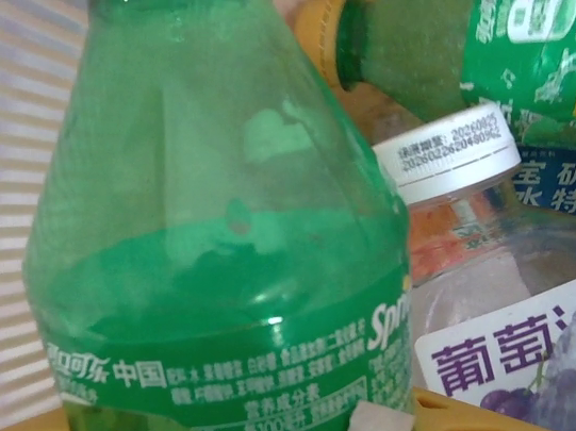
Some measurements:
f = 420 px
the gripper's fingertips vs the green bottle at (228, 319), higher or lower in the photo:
lower
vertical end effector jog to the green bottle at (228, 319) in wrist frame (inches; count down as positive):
-2
